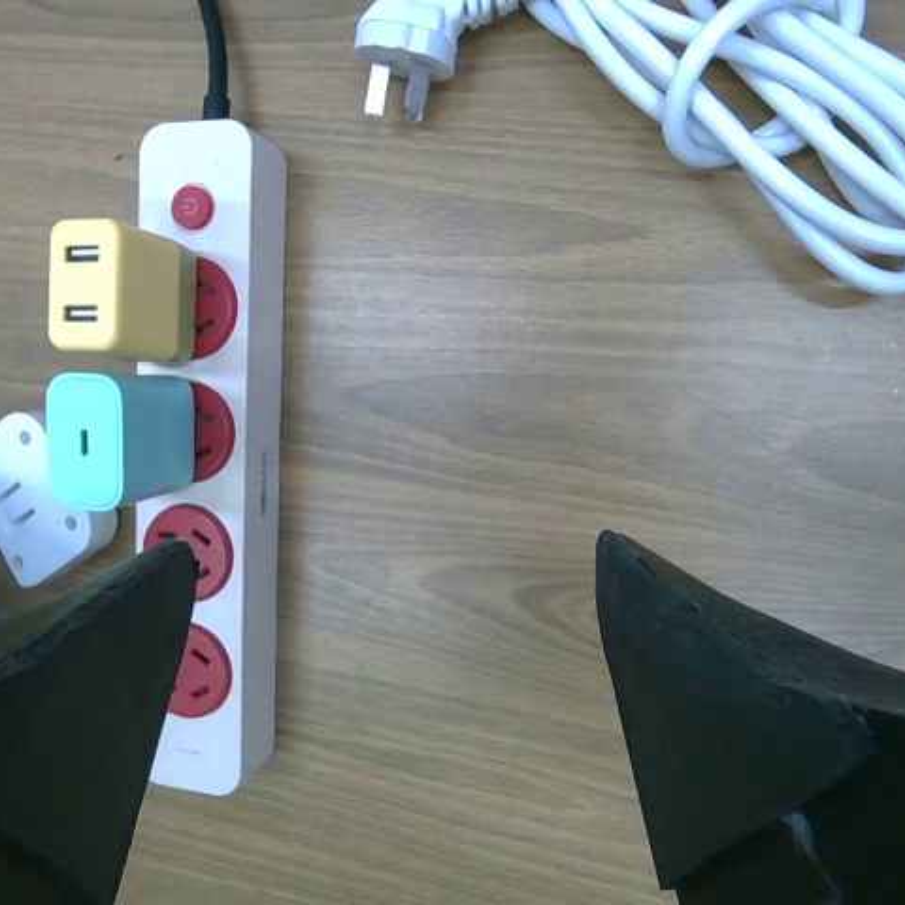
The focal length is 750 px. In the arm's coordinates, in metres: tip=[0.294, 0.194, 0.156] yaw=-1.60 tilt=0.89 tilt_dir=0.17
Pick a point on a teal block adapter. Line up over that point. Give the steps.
Teal block adapter: at (119, 432)
Where the gripper would land: (494, 507)
Offset right in the image ≈ -0.101 m
Offset up in the image ≈ 0.028 m
Image right, in the arm's axes = (cos(yaw), sin(yaw)) = (cos(-1.60), sin(-1.60)) = (-0.029, -1.000)
Image up, in the arm's axes = (-sin(yaw), cos(yaw)) = (1.000, -0.029)
Move = offset right × image right + offset up × image up = -0.101 × (-0.029, -1.000) + 0.028 × (1.000, -0.029) = (0.031, 0.100) m
Target = tip + move = (0.294, 0.194) + (0.031, 0.100) = (0.325, 0.294) m
Length of the move = √(0.031² + 0.100²) = 0.105 m
Lined up already (within 0.02 m)? 0.105 ≥ 0.02, so no
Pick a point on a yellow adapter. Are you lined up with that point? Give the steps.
Yellow adapter: at (123, 281)
Where the gripper would land: (494, 507)
Offset right in the image ≈ -0.098 m
Offset up in the image ≈ 0.073 m
Image right, in the arm's axes = (cos(yaw), sin(yaw)) = (cos(-1.60), sin(-1.60)) = (-0.029, -1.000)
Image up, in the arm's axes = (-sin(yaw), cos(yaw)) = (1.000, -0.029)
Move = offset right × image right + offset up × image up = -0.098 × (-0.029, -1.000) + 0.073 × (1.000, -0.029) = (0.076, 0.096) m
Target = tip + move = (0.294, 0.194) + (0.076, 0.096) = (0.370, 0.290) m
Length of the move = √(0.076² + 0.096²) = 0.122 m
Lined up (within 0.02 m)? 0.122 ≥ 0.02, so no
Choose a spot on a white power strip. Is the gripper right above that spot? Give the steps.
White power strip: at (212, 178)
Where the gripper would land: (494, 507)
Offset right in the image ≈ -0.093 m
Offset up in the image ≈ 0.119 m
Image right, in the arm's axes = (cos(yaw), sin(yaw)) = (cos(-1.60), sin(-1.60)) = (-0.029, -1.000)
Image up, in the arm's axes = (-sin(yaw), cos(yaw)) = (1.000, -0.029)
Move = offset right × image right + offset up × image up = -0.093 × (-0.029, -1.000) + 0.119 × (1.000, -0.029) = (0.122, 0.090) m
Target = tip + move = (0.294, 0.194) + (0.122, 0.090) = (0.416, 0.284) m
Length of the move = √(0.122² + 0.090²) = 0.152 m
Lined up (within 0.02 m)? 0.152 ≥ 0.02, so no
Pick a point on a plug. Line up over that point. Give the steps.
Plug: at (44, 536)
Where the gripper would land: (494, 507)
Offset right in the image ≈ -0.183 m
Offset up in the image ≈ -0.011 m
Image right, in the arm's axes = (cos(yaw), sin(yaw)) = (cos(-1.60), sin(-1.60)) = (-0.029, -1.000)
Image up, in the arm's axes = (-sin(yaw), cos(yaw)) = (1.000, -0.029)
Move = offset right × image right + offset up × image up = -0.183 × (-0.029, -1.000) + (-0.011) × (1.000, -0.029) = (-0.006, 0.183) m
Target = tip + move = (0.294, 0.194) + (-0.006, 0.183) = (0.288, 0.377) m
Length of the move = √((-0.006)² + 0.183²) = 0.183 m
Lined up already (within 0.02 m)? 0.183 ≥ 0.02, so no
